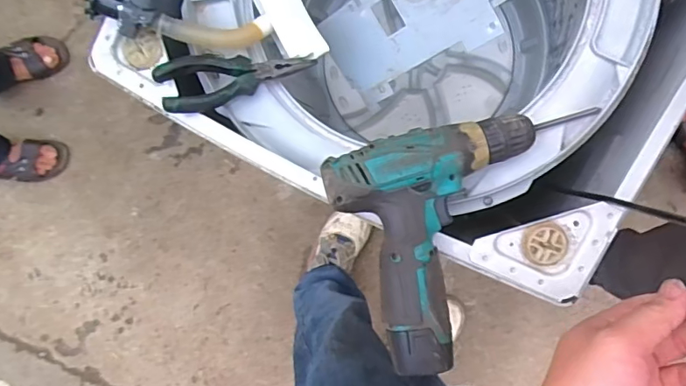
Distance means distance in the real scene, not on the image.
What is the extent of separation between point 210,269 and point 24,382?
571mm

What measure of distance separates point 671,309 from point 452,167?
19.1 cm

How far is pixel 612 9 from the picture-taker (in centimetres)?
45.8

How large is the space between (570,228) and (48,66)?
1306mm

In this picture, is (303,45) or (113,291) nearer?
(303,45)

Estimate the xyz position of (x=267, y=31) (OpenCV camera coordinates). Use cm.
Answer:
(-7.5, -16.1, 49.9)

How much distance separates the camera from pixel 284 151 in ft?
1.703

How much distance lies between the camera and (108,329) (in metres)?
1.340

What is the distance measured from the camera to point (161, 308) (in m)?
1.322

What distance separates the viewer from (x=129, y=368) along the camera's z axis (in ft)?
4.327

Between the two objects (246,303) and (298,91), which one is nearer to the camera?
(298,91)

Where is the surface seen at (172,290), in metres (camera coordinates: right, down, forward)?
(-0.441, 0.251, 1.320)

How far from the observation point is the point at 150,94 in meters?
0.487

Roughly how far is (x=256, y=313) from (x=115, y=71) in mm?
920

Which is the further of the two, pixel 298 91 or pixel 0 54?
pixel 0 54

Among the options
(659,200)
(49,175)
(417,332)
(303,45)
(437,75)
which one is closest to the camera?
(417,332)

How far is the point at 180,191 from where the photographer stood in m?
1.293

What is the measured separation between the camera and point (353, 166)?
0.424 m

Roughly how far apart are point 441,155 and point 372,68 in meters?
0.209

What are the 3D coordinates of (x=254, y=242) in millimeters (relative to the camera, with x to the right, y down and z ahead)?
(-227, 127, 1298)

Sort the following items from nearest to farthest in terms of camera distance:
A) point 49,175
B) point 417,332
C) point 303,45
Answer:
1. point 417,332
2. point 303,45
3. point 49,175

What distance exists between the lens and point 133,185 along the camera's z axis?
131.7cm

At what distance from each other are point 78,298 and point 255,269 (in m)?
0.481
